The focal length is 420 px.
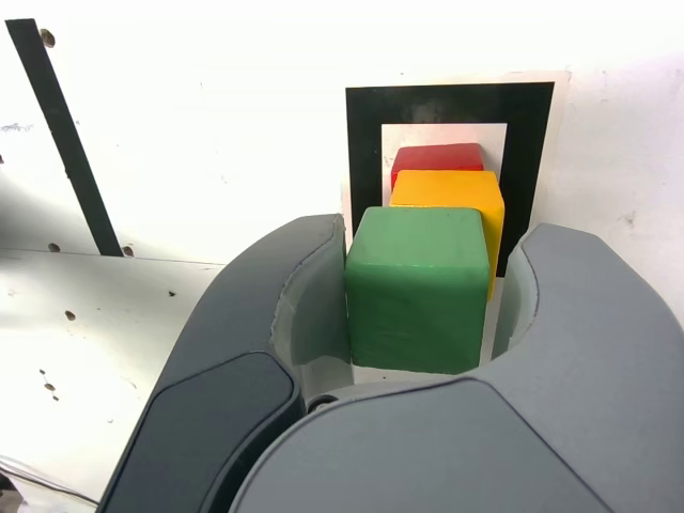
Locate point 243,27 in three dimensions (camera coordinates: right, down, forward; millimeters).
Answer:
(-47, -114, 205)

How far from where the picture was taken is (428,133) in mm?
212

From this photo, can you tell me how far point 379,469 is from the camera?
52 millimetres

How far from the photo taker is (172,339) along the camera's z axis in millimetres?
333

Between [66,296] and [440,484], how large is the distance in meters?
0.368

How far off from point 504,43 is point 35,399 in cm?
51.7

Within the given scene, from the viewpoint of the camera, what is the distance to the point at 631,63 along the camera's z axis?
0.587 ft

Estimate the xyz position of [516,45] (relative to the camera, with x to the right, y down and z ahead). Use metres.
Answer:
(0.079, -0.095, 0.185)

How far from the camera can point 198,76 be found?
222 mm

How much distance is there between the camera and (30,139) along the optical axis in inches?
10.46

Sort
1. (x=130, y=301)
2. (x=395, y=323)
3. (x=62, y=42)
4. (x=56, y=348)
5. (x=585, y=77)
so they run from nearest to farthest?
(x=395, y=323) → (x=585, y=77) → (x=62, y=42) → (x=130, y=301) → (x=56, y=348)

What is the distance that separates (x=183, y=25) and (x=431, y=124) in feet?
0.446

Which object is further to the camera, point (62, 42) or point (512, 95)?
point (62, 42)

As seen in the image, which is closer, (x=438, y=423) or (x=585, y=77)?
(x=438, y=423)

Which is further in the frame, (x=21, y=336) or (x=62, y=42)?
(x=21, y=336)

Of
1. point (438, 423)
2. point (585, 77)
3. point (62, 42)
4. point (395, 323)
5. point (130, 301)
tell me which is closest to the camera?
point (438, 423)

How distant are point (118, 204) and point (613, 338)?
288mm

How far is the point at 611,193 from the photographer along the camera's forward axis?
0.679ft

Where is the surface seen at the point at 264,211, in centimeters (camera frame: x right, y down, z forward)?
(-4.5, -2.8, 25.5)

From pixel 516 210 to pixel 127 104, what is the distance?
226 mm

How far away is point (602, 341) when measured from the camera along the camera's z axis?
0.066 metres

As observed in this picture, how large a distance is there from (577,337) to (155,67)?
239mm

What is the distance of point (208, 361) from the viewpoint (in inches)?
2.92
